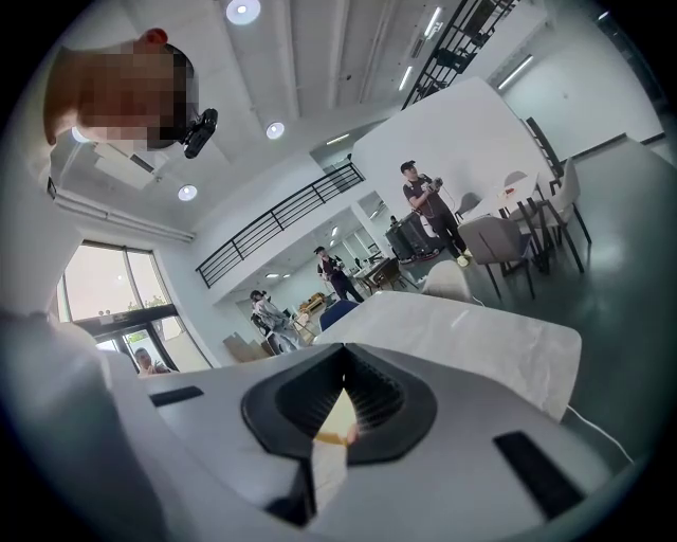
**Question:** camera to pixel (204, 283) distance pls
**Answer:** 13.0 ft.

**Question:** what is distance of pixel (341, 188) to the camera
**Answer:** 14.8 ft.

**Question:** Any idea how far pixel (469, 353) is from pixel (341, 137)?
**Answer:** 20.2 ft.

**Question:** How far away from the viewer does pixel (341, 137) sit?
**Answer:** 14.5 ft.

